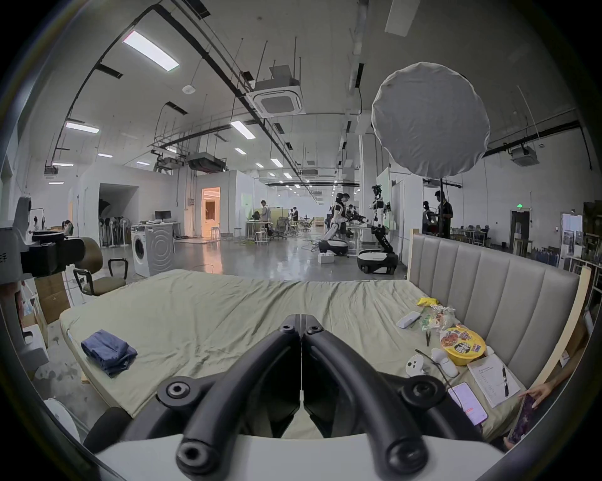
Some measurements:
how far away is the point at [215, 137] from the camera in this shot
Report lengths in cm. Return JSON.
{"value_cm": 626}
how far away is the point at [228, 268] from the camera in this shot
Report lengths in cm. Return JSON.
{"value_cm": 323}
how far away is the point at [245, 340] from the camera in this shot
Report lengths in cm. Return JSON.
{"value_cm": 56}
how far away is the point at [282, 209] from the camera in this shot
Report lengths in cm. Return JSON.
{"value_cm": 704}
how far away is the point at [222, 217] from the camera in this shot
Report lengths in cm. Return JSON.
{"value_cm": 710}
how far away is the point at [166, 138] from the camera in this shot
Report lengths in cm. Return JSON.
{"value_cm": 546}
